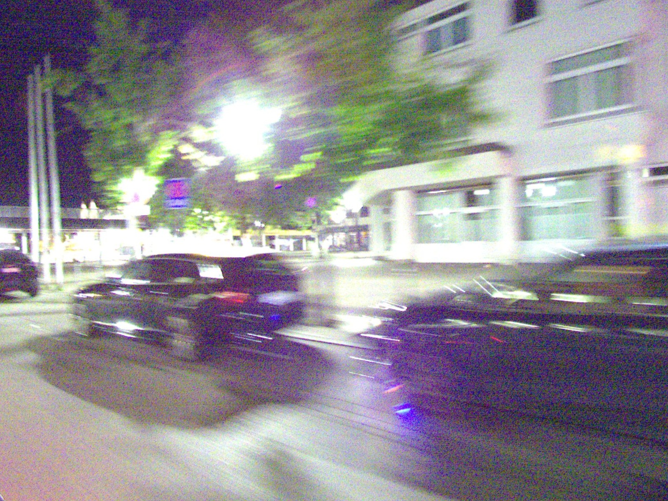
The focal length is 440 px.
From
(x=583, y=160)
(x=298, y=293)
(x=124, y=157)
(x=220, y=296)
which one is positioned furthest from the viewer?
(x=583, y=160)

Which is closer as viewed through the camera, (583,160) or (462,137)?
(462,137)

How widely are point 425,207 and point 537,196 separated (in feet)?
16.5

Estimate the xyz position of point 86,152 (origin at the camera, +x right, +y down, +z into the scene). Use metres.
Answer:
(-6.56, -2.52, 11.38)

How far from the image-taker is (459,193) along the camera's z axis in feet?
65.8

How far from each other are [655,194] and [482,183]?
597 cm

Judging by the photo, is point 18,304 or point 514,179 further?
point 514,179

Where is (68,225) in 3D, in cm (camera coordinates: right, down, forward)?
(-2442, -226, 3937)

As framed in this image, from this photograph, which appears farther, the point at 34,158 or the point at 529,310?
the point at 34,158

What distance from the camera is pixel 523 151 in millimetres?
16801

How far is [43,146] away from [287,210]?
605 inches

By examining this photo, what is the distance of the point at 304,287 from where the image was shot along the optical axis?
627 cm

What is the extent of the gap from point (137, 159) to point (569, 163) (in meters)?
14.5

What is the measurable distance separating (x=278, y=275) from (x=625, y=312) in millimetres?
3917

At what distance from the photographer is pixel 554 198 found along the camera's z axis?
57.9 ft

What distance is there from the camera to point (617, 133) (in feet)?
49.0

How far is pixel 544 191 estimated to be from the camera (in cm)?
1817

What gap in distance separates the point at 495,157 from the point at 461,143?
10.9 metres

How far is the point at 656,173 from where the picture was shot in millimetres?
15646

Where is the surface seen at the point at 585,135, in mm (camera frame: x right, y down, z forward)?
(8585, -3797, 15501)

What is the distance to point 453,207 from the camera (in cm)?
2029

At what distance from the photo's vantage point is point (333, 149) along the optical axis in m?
6.91

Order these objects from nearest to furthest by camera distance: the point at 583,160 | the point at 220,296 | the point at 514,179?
the point at 220,296, the point at 583,160, the point at 514,179
